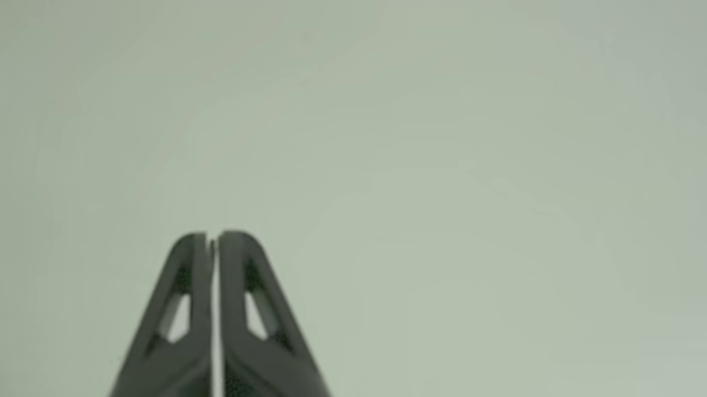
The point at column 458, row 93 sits 65.2 cm from the camera.
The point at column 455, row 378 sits 85.5 cm from the camera.
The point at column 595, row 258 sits 79.0 cm from the camera.
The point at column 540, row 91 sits 66.8 cm from the camera.
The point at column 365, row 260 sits 73.6 cm from the camera.
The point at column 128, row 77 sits 57.5 cm from the camera.
